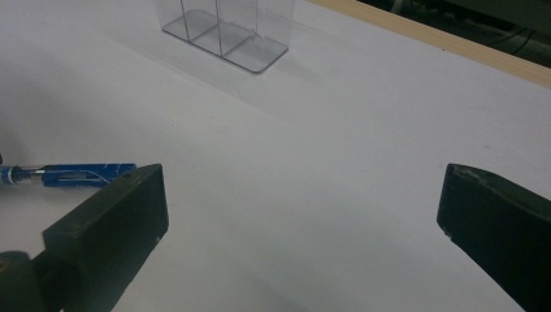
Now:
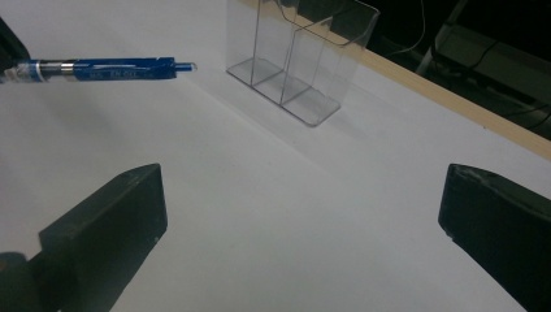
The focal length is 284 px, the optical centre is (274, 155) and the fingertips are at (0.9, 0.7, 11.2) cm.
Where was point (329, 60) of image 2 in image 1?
out of view
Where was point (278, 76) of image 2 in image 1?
[217, 26]
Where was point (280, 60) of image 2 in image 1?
[212, 7]
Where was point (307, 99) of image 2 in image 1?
[251, 47]
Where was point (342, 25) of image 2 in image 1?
out of view
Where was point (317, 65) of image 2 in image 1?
[256, 8]
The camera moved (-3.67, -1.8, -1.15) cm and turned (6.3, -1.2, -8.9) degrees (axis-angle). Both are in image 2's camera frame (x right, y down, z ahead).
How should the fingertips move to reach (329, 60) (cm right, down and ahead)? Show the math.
Match in image 1: out of view, so can't triangulate
Depth by eye ≈ 22.5 cm
Right of the camera = (x - centre x) × depth / focal length = (329 - 274) × 22.5 / 284 = 4.4 cm
Down from the camera = (y - centre y) × depth / focal length = (60 - 155) × 22.5 / 284 = -7.5 cm
Offset = (right, down, depth) - fingertips = (4.4, -7.5, 22.5) - (0.9, 0.7, 11.2) = (3.5, -8.2, 11.3) cm
Would the fingertips close on that exact spot? no
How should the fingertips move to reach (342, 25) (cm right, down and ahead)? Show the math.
Match in image 1: out of view, so can't triangulate
Depth by eye ≈ 25.8 cm
Right of the camera = (x - centre x) × depth / focal length = (342 - 274) × 25.8 / 284 = 6.2 cm
Down from the camera = (y - centre y) × depth / focal length = (25 - 155) × 25.8 / 284 = -11.8 cm
Offset = (right, down, depth) - fingertips = (6.2, -11.8, 25.8) - (0.9, 0.7, 11.2) = (5.3, -12.5, 14.6) cm
Would the fingertips close on that exact spot? no
